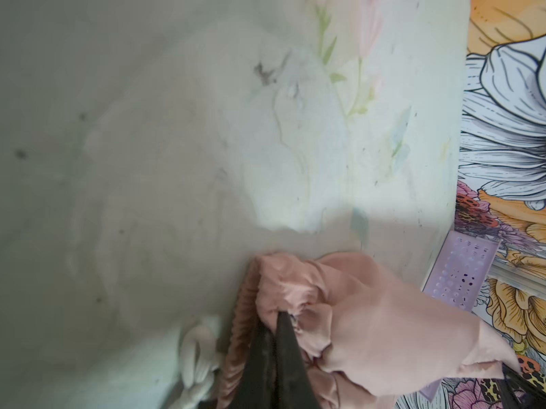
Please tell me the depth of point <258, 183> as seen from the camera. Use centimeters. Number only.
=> 8.4
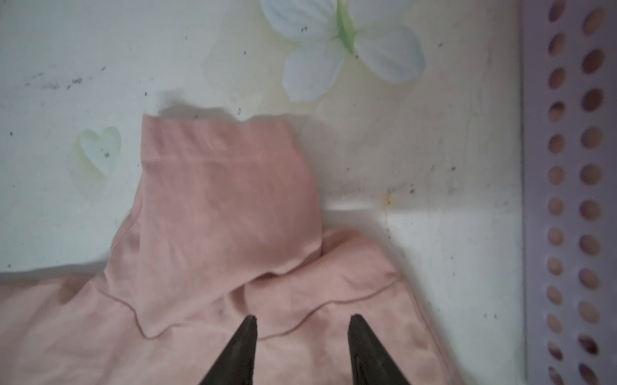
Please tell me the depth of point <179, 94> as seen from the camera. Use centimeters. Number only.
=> 14.9
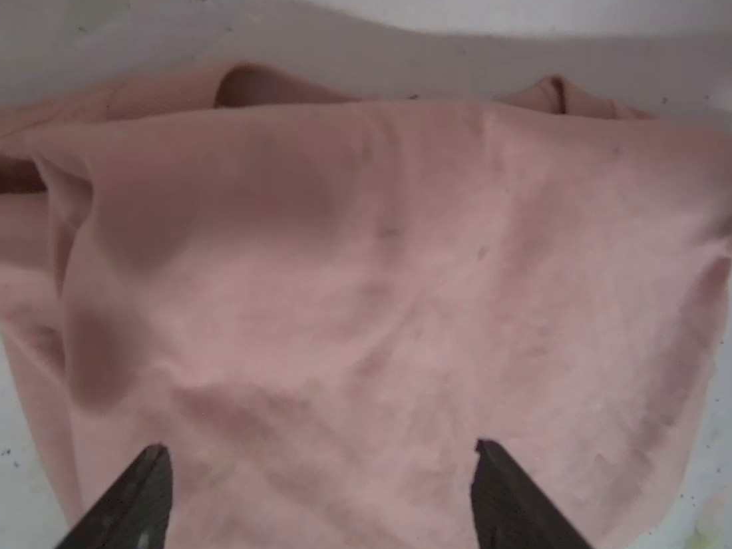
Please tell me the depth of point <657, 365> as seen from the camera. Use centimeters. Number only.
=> 19.2
